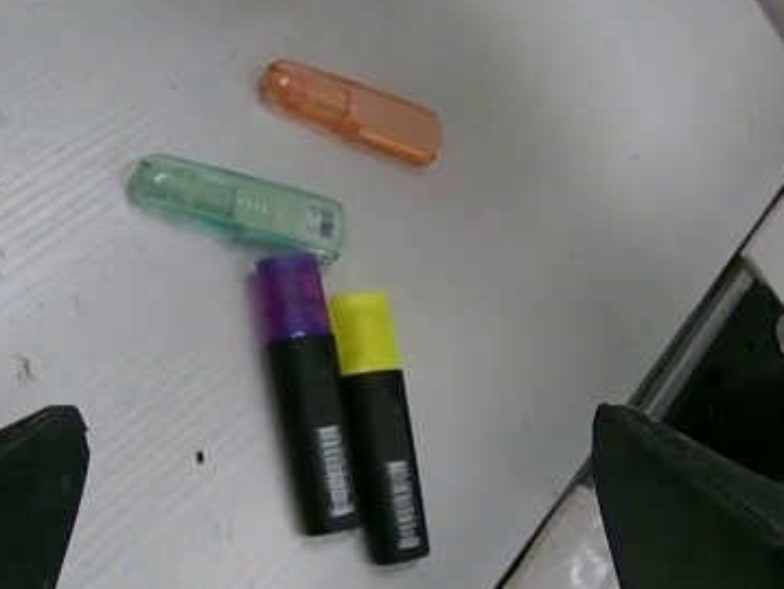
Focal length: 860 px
the green tube length: 9 centimetres
distance camera to the green tube: 33 centimetres
longest side of the orange translucent cap: 8 centimetres
estimated depth of the orange translucent cap: 37 centimetres
